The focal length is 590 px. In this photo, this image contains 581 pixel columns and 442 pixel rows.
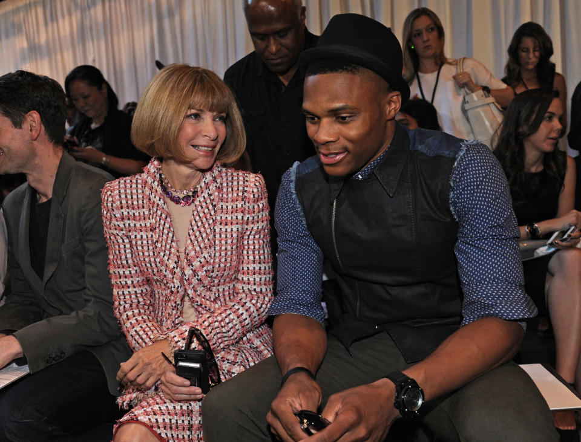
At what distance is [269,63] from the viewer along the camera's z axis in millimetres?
3123

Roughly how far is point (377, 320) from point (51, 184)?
159 centimetres

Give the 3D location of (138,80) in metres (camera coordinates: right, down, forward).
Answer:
(-2.53, -2.33, 9.72)

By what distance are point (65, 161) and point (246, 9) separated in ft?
4.02

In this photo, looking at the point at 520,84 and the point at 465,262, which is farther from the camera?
the point at 520,84

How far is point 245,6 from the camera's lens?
3.09m

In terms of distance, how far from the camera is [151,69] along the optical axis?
9.48 metres

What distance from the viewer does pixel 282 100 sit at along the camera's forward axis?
320 centimetres

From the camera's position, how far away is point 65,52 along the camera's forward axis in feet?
34.7

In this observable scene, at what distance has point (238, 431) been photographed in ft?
5.74

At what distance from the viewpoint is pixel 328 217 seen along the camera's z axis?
2.02m

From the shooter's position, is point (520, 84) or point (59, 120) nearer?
point (59, 120)

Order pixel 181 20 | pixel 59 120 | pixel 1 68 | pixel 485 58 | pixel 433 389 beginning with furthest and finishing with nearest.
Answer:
pixel 1 68 > pixel 181 20 > pixel 485 58 > pixel 59 120 > pixel 433 389

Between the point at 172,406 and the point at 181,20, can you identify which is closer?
the point at 172,406

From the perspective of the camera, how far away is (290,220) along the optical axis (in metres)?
2.13

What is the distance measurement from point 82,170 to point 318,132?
4.13ft

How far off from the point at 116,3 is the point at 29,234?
26.2 feet

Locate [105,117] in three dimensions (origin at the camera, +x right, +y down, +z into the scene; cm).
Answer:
(-158, -88, 499)

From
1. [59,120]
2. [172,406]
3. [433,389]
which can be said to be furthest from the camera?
[59,120]

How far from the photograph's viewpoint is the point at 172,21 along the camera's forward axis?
8883 mm

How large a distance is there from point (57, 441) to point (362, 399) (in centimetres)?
124

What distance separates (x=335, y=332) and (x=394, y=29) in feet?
17.4

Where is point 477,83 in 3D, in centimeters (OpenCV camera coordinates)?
(146, -107, 455)
